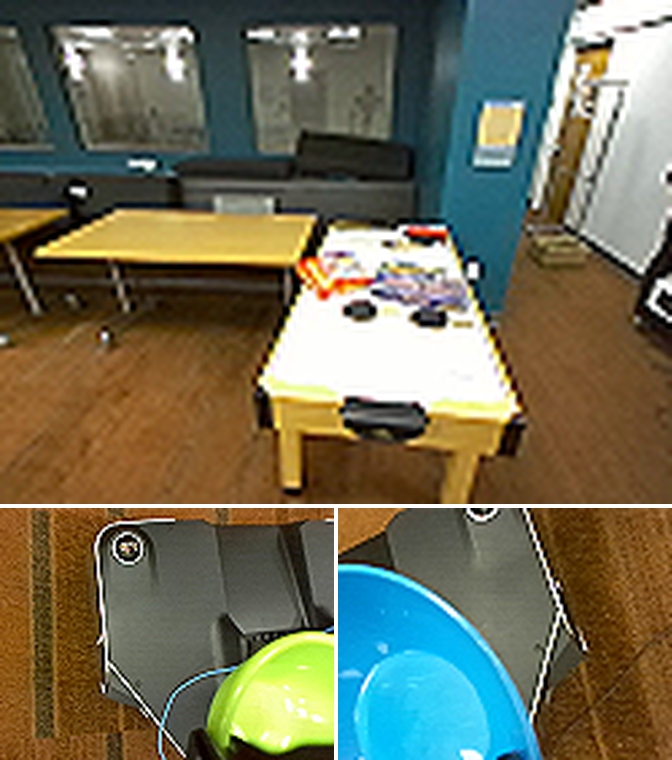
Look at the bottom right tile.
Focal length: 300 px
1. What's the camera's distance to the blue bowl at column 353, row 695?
Roughly 0.180 m.
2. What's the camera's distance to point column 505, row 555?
Roughly 0.424 m.
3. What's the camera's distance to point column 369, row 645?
Roughly 0.182 m.
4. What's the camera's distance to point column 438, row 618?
Roughly 0.156 m.
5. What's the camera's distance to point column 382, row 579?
Roughly 0.139 m.
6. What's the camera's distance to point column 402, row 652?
Roughly 0.182 m.
